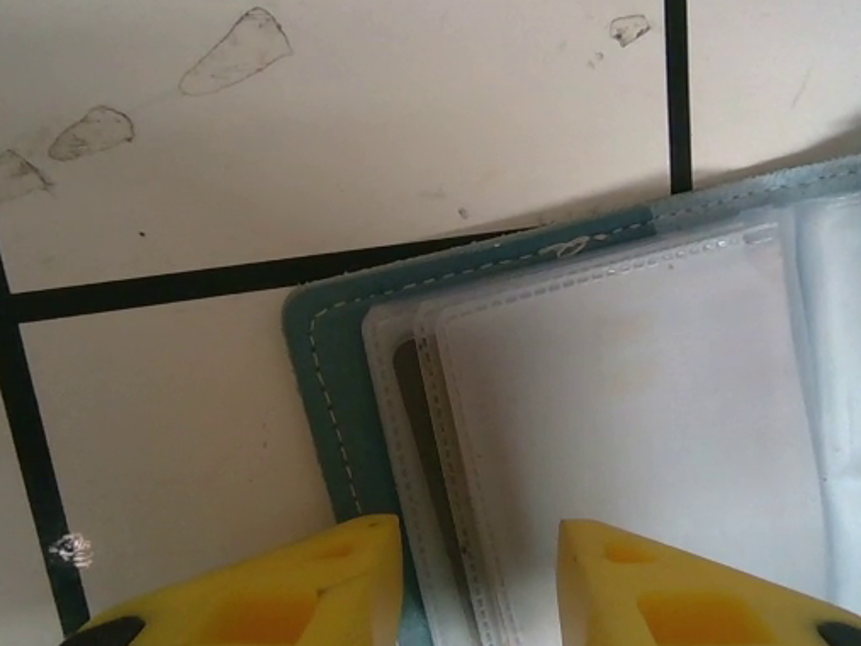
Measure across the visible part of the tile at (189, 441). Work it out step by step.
Real span ≈ 3.4 cm
Edges: (56, 469), (302, 419)
Span in pixels = √((302 − 56)² + (469 − 419)²) = 251 px
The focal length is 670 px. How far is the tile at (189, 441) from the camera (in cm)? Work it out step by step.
Depth = focal length × real span / span in pixels = 670 × 3.4 / 251 = 9.1 cm
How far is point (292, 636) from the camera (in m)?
0.071
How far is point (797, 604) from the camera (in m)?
0.067
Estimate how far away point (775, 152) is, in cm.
11.2
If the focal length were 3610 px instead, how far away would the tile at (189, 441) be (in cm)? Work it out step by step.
Depth = focal length × real span / span in pixels = 3610 × 3.4 / 251 = 48.9 cm
